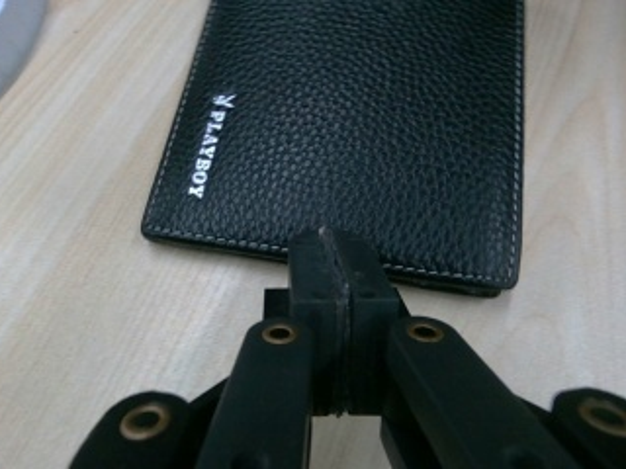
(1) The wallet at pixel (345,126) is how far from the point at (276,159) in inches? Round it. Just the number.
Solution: 1
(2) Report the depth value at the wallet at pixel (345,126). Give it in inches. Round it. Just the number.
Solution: 5
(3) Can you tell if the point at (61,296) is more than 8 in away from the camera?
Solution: no
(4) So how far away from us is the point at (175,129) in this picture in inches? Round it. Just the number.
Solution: 5
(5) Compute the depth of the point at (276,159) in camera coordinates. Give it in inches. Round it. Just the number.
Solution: 5
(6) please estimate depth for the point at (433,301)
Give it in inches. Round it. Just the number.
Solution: 4
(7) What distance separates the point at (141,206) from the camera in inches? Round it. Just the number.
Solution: 5
